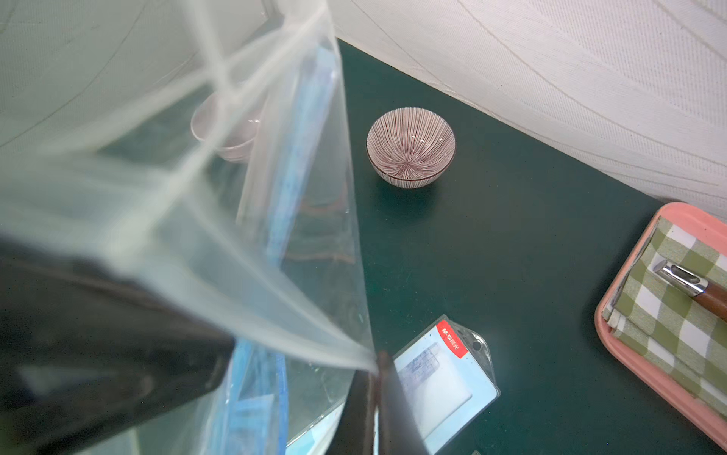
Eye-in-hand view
Q1. Which vertical direction, in this photo, should the gripper move to close the distance between itself and the pink tray seen at (x=665, y=384)?
A1. down

Q2. Is it true that advancing the gripper 200 millimeters would make its fingertips undershoot the pink tray seen at (x=665, y=384)?
A2. nope

Q3. Is the gripper located left or right of the pink tray seen at (x=665, y=384) in the camera view?
A3. left

Q4. Can you tell me which way the gripper should slide sideways to line up with the striped bowl seen at (x=410, y=141)?
A4. right

Q5. Will moving the gripper forward by 200 millimeters overshoot the striped bowl seen at (x=410, y=141) at the fingertips?
A5. nope

Q6. Image-space vertical direction needed to move the striped bowl seen at (x=410, y=141) onto the pink tray seen at (x=665, y=384): up or down?
A6. down

